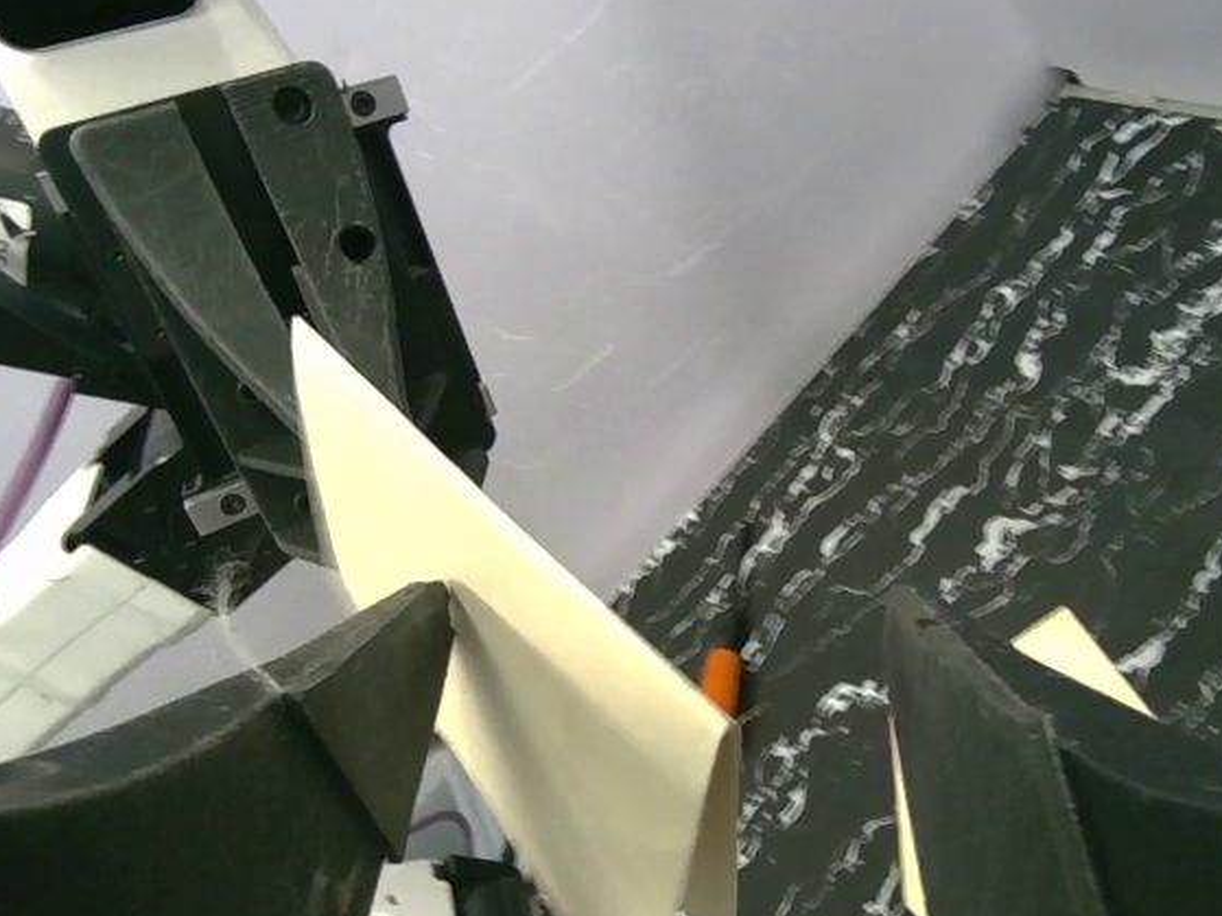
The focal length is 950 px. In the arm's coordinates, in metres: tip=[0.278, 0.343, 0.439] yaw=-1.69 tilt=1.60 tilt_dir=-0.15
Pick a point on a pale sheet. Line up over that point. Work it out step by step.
Pale sheet: pixel (595, 744)
Going straight down, the gripper lands: below the picture
Error right in the picture ≈ -0.004 m
Error up in the picture ≈ -0.027 m (as if seen from straight overhead; perspective puts the point's pixel above the landing spot)
Picture right, in the arm's axes = (cos(yaw), sin(yaw)) = (cos(-1.69), sin(-1.69)) = (-0.119, -0.993)
Picture up, in the arm's axes = (-sin(yaw), cos(yaw)) = (0.993, -0.119)
Move = error right * picture right + error up * picture up = -0.004 * (-0.119, -0.993) + (-0.027) * (0.993, -0.119) = (-0.026, 0.007) m
Target = tip + move = (0.278, 0.343) + (-0.026, 0.007) = (0.252, 0.350) m
Distance to move = sqrt((-0.026)^2 + 0.007^2) = 0.027 m
Lined up already (within 0.02 m)? 0.027 >= 0.02, so no
